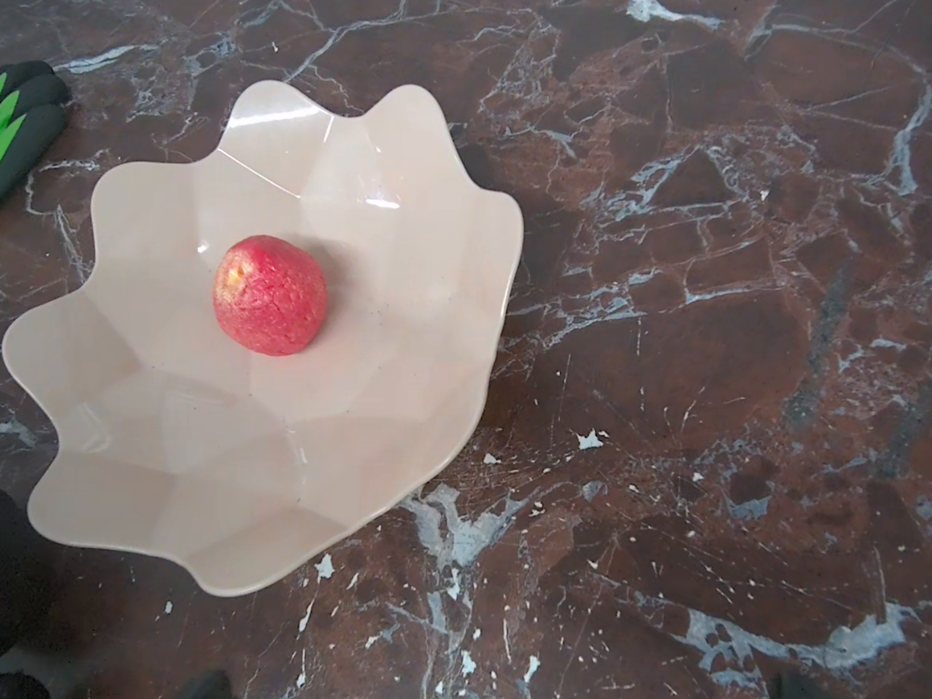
If the robot shifts sideways to the camera's left, does it go away from or toward the small red fruit at pixel (268, 296)? Format: JSON -> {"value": "toward"}
Relative to the small red fruit at pixel (268, 296), does the gripper go away from or toward it when sliding slightly right in the camera's view? Format: JSON -> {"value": "away from"}
